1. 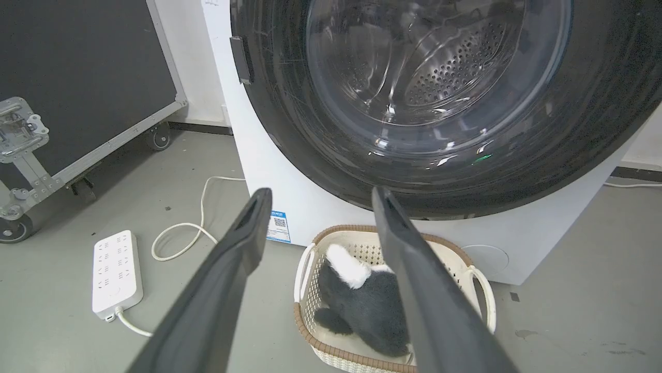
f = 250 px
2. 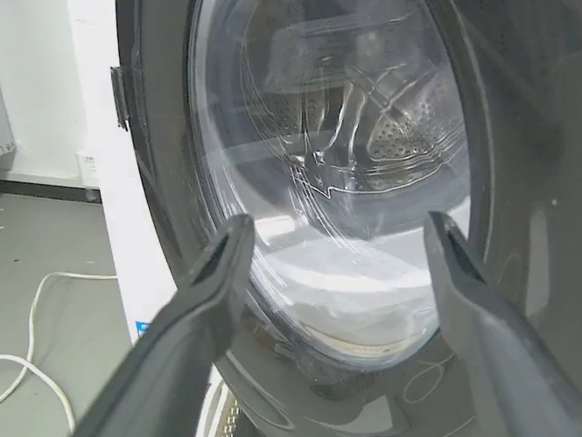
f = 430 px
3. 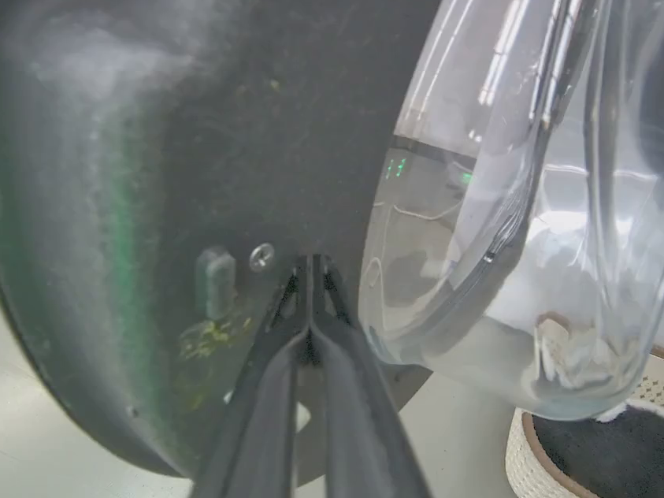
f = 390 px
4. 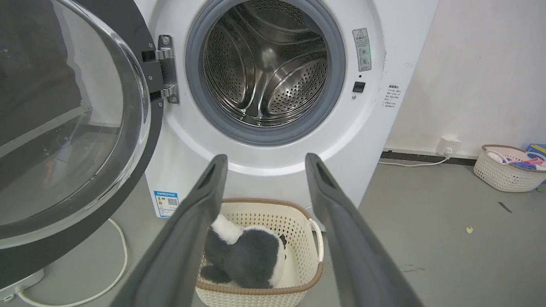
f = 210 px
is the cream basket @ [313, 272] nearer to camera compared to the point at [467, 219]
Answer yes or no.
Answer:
Yes.
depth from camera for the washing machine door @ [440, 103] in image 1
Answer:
Approx. 38.5 cm.
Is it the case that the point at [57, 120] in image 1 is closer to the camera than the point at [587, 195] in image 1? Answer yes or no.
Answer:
No.
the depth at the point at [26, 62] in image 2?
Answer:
Approx. 109.1 cm.
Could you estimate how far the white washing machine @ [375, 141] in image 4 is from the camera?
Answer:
Approx. 48.9 cm.
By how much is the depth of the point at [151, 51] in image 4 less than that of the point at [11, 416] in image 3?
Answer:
22.2 cm.
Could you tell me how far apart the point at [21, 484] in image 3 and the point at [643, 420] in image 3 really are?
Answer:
Approx. 83.5 cm.
